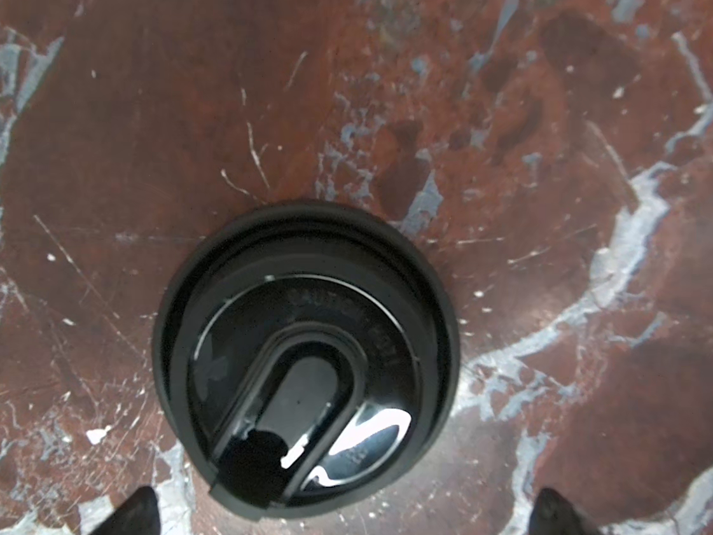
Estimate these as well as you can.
the small black round lid how wide
Reply in plain English.
I'd put it at 0.082 m.

